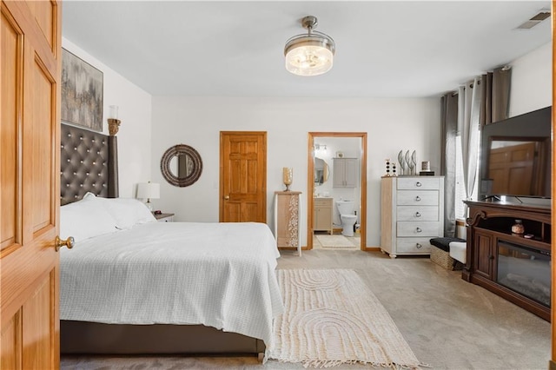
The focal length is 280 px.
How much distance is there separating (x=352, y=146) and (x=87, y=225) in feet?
19.8

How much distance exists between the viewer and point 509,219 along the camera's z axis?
3.08m

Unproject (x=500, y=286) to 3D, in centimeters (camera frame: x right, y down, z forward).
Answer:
(227, 103, 282)

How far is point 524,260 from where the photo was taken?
8.54ft

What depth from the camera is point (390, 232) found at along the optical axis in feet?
14.2

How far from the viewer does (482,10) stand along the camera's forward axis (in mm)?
2322

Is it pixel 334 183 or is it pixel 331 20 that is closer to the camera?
pixel 331 20

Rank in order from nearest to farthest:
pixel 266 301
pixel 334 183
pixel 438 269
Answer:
pixel 266 301 → pixel 438 269 → pixel 334 183

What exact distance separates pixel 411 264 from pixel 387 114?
97.5 inches

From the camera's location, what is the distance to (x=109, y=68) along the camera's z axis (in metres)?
3.52

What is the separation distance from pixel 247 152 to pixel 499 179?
345 centimetres

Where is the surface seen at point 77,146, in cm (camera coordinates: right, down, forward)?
(-210, -41, 292)

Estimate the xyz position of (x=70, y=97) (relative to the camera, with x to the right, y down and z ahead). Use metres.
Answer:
(-2.14, -0.90, 2.87)

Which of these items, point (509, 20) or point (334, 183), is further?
point (334, 183)

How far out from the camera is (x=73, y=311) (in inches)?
67.7

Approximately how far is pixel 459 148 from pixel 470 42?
189 centimetres

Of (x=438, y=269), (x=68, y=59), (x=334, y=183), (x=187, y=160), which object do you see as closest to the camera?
(x=68, y=59)

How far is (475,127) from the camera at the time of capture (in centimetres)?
380

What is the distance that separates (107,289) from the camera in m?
1.73

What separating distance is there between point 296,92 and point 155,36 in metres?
2.29

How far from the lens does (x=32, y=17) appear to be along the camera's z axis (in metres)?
0.72

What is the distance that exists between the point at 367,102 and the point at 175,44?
319 cm
